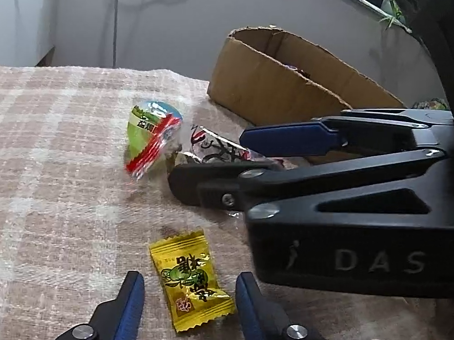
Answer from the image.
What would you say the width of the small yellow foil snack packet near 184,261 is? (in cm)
Just about 2.4 cm.
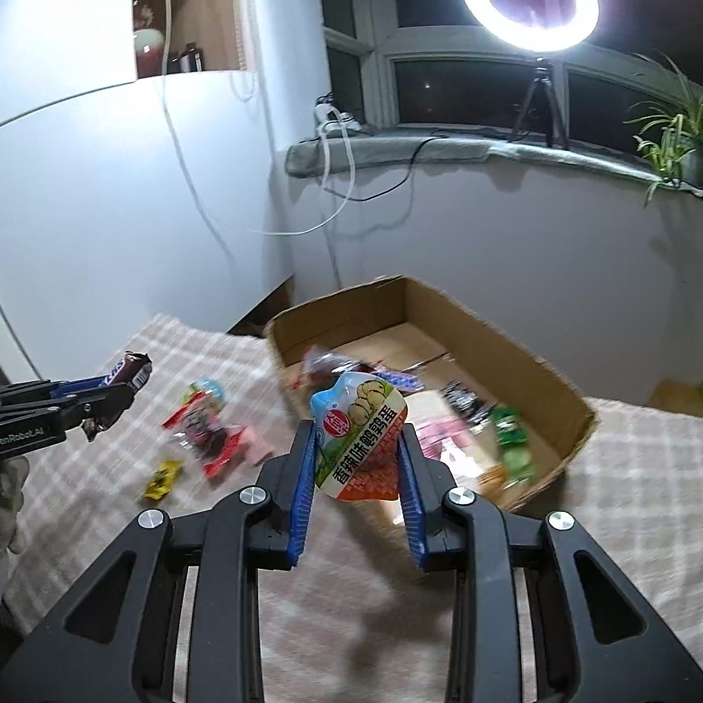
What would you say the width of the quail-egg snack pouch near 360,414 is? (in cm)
Just about 2.7 cm.
